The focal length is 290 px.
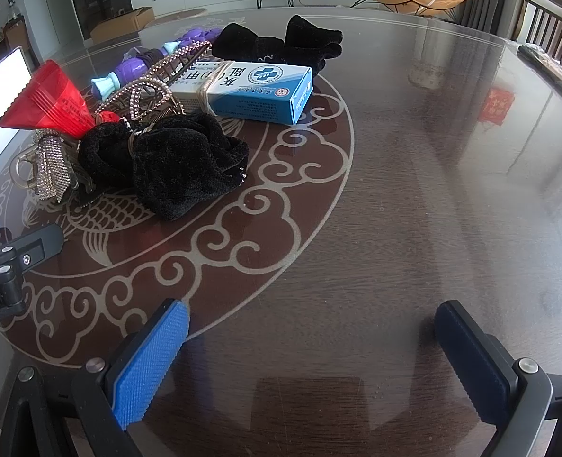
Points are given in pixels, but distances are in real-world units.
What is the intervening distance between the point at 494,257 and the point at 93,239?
0.215 metres

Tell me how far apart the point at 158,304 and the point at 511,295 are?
0.538ft

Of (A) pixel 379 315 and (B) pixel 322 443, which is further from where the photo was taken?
(A) pixel 379 315

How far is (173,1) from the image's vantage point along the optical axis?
2.010 m

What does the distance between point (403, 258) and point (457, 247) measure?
0.031 metres

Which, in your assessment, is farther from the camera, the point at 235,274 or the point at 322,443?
the point at 235,274

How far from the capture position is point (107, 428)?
0.146ft

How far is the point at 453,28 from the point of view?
330mm

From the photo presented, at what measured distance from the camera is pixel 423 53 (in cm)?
25.4

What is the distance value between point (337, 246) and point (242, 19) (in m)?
0.392

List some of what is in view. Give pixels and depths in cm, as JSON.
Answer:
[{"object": "blue-and-white box", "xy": [258, 92], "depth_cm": 16.5}, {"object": "dark round table", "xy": [447, 187], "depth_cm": 14.4}]

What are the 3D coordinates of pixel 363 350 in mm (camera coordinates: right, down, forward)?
(31, 47, 102)

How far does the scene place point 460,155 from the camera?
157 mm

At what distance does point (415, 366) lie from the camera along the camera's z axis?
3.76 inches

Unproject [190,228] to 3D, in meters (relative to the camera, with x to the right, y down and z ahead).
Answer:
(-0.045, 0.000, 0.141)

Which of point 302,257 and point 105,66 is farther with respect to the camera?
point 105,66

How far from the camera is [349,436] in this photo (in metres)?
0.084

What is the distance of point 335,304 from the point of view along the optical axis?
0.114 meters
